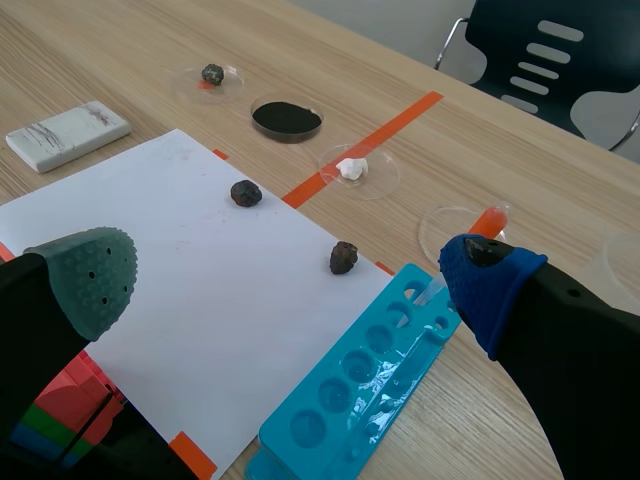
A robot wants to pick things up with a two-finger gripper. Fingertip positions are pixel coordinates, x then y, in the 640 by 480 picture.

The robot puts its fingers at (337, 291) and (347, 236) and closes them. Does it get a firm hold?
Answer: Yes

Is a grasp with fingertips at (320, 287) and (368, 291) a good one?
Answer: No

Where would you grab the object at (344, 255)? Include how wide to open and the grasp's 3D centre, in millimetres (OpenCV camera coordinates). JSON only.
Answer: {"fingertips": [[317, 260], [366, 264]], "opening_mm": 44, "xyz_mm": [14, 22, 348]}

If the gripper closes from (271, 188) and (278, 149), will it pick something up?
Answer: No

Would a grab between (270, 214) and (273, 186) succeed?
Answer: No

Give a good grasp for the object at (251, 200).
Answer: [[235, 209], [263, 190]]

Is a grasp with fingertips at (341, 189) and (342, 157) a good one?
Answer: Yes

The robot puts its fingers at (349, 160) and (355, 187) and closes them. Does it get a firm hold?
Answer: Yes

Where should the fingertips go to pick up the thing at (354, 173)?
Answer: [[327, 170], [374, 173]]

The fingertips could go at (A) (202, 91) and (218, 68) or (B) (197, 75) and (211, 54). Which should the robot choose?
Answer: A

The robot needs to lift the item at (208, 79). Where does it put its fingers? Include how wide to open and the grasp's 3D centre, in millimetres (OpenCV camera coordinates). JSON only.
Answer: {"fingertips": [[192, 76], [234, 82]], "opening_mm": 55, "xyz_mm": [-148, -208, 511]}

